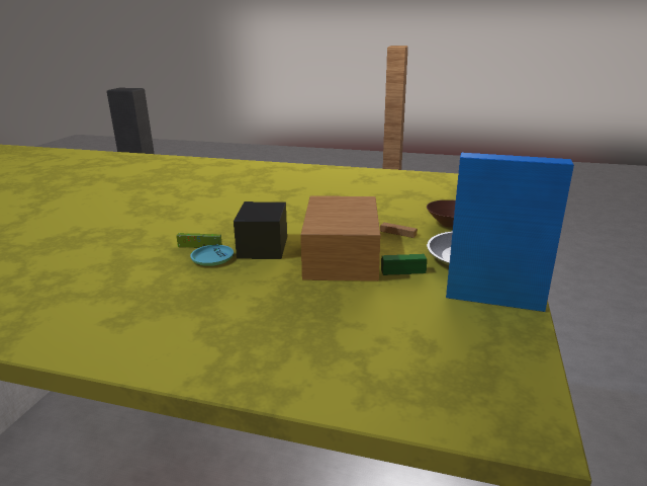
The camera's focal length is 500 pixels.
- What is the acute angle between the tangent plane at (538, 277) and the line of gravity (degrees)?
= 0
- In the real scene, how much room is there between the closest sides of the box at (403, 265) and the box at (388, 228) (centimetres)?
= 11.1
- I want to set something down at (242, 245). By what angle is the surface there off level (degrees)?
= 90
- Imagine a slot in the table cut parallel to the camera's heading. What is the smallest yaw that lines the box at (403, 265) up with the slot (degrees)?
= 86
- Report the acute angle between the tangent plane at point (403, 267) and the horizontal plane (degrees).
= 90
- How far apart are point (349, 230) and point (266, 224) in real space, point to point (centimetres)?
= 13.5
